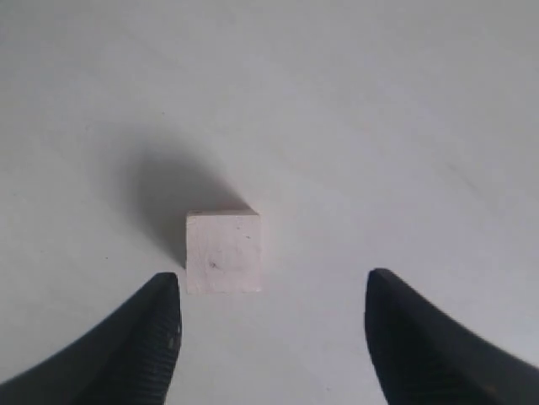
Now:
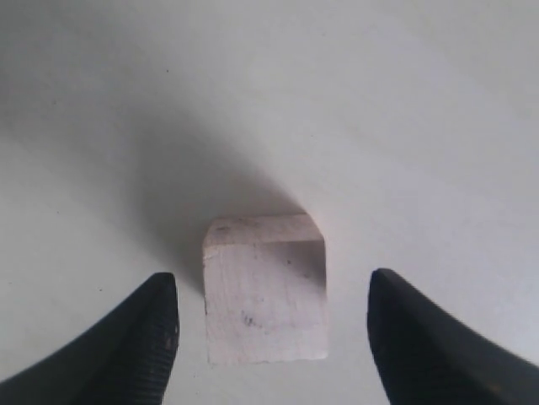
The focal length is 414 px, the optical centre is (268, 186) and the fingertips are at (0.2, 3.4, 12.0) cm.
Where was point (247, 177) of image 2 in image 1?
[211, 182]
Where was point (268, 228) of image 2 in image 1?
[225, 210]
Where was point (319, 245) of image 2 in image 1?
[257, 219]
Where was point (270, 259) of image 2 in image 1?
[226, 226]
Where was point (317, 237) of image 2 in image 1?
[256, 214]
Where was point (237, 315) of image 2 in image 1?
[205, 261]
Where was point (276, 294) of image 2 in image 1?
[230, 247]
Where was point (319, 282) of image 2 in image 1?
[256, 241]
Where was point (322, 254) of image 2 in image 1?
[258, 225]
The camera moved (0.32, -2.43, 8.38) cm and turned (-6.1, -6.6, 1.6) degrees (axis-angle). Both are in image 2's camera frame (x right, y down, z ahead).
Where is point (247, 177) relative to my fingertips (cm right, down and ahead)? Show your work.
In image 1: (211, 182)
Lens distortion: small
Without the rotation = (211, 182) rotated by (6.1, 6.6, -1.6) degrees = (258, 139)
Parallax in y = 139 − 177 = -38 px
Pixels from centre = 139 − 186 = -47 px
Depth = (focal length × move down − pixels from centre × move ahead) / parallax = (414 × (-2.43) − (-47) × 8.38) / (-38) = (-1006.02 − (-393.86)) / (-38) = -612.16 / (-38) = 16.1 cm
Right of the camera = (x − centre x) × depth / focal length = (247 − 268) × 16.1 / 414 = -0.8 cm
Down from the camera = (y − centre y) × depth / focal length = (177 − 186) × 16.1 / 414 = -0.4 cm
Offset = (right, down, depth) − fingertips = (-0.8, -0.4, 16.1) − (0.2, 3.4, 12.0) = (-1.0, -3.8, 4.1) cm
Would the fingertips close on that exact spot? no
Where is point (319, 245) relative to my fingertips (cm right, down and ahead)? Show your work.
In image 1: (257, 219)
Lens distortion: small
Without the rotation = (257, 219) rotated by (6.1, 6.6, -1.6) degrees = (305, 174)
Parallax in y = 174 − 245 = -71 px
Pixels from centre = 174 − 186 = -12 px
Depth = (focal length × move down − pixels from centre × move ahead) / parallax = (414 × (-2.43) − (-12) × 8.38) / (-71) = (-1006.02 − (-100.56)) / (-71) = -905.46 / (-71) = 12.8 cm
Right of the camera = (x − centre x) × depth / focal length = (319 − 268) × 12.8 / 414 = 1.6 cm
Down from the camera = (y − centre y) × depth / focal length = (245 − 186) × 12.8 / 414 = 1.8 cm
Offset = (right, down, depth) − fingertips = (1.6, 1.8, 12.8) − (0.2, 3.4, 12.0) = (1.4, -1.6, 0.8) cm
Would the fingertips close on that exact spot? maybe
